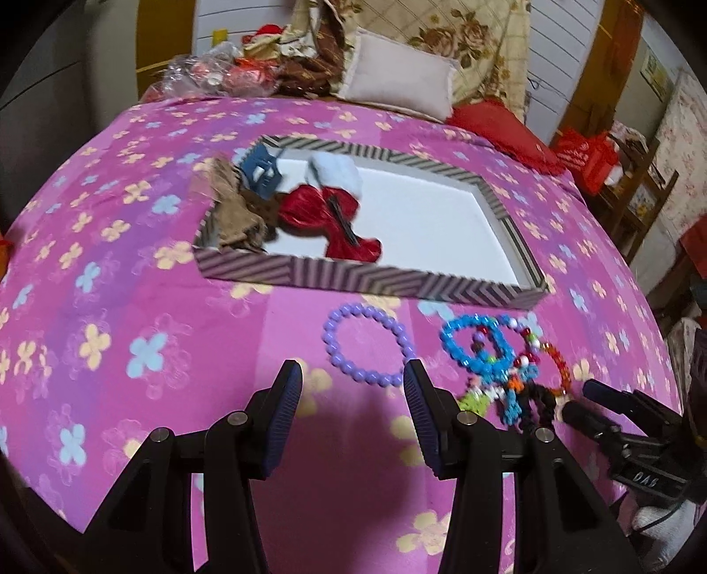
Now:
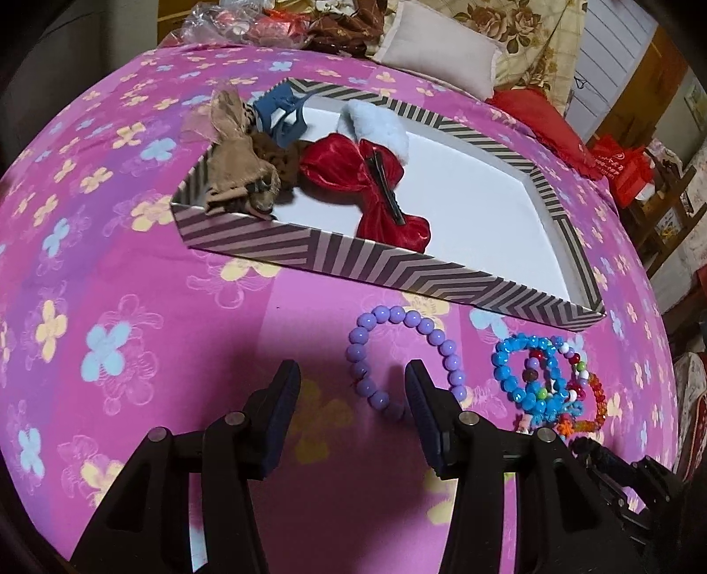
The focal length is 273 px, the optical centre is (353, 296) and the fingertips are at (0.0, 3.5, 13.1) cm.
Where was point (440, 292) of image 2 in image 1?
[390, 290]
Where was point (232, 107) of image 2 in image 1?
[225, 172]
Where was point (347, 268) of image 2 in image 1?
[319, 281]
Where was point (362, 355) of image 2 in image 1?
[334, 338]
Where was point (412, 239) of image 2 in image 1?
[365, 256]
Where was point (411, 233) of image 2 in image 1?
[364, 252]
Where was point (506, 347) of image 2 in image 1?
[451, 326]
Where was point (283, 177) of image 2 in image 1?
[268, 223]
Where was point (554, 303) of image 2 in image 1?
[489, 285]
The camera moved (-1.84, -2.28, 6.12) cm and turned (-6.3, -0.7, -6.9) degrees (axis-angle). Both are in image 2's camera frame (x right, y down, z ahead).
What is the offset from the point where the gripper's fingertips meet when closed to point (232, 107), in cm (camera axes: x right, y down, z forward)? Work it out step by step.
Same point in image 1: (225, 172)
Lens distortion: too large to triangulate
Depth ~ 13.8 cm
Right of the camera ~ -8.2 cm
Down from the camera ~ -12.8 cm
Offset = (right, down, depth) - fingertips = (-8.2, -12.8, 13.8) - (0.0, 3.5, 13.1) = (-8.2, -16.3, 0.7) cm
Would closing now pinch that exact spot? no
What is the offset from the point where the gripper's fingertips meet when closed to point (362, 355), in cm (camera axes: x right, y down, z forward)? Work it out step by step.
Same point in image 1: (334, 338)
Lens distortion: small
With the camera's turn undone = (334, 338) rotated by (6.3, 0.7, 6.9) degrees = (334, 305)
Parallax in y = 305 - 355 = -50 px
Pixels from centre = 305 - 296 = 9 px
Depth = (focal length * move down - pixels from centre * move ahead) / parallax = (273 * (-2.28) - 9 * 6.12) / (-50) = (-622.44 - 55.08) / (-50) = -677.52 / (-50) = 13.6 cm
Right of the camera = (x - centre x) * depth / focal length = (362 - 353) * 13.6 / 273 = 0.4 cm
Down from the camera = (y - centre y) * depth / focal length = (355 - 296) * 13.6 / 273 = 2.9 cm
Offset = (right, down, depth) - fingertips = (0.4, 2.9, 13.6) - (0.0, 3.5, 13.1) = (0.4, -0.6, 0.5) cm
Would closing now pinch that exact spot? maybe
